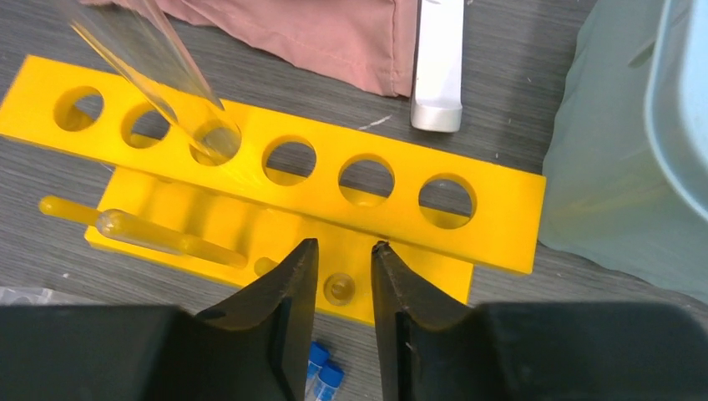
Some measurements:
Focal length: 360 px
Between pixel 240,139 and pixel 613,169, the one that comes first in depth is pixel 613,169.
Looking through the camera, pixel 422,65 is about 23.1 cm away.
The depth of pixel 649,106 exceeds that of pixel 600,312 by 5.9 cm.
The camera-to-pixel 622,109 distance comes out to 11.8 cm.
